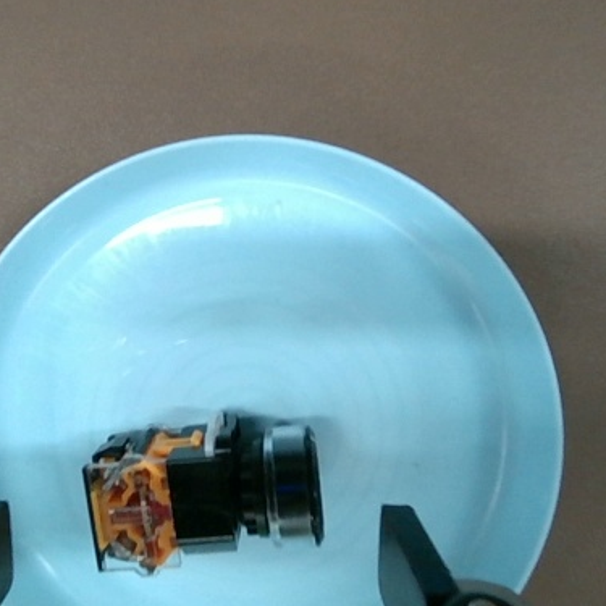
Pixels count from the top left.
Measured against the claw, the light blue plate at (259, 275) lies right.
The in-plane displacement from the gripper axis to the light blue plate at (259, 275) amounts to 1.8 cm right and 6.8 cm up.
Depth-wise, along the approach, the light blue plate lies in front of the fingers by 3.6 cm.
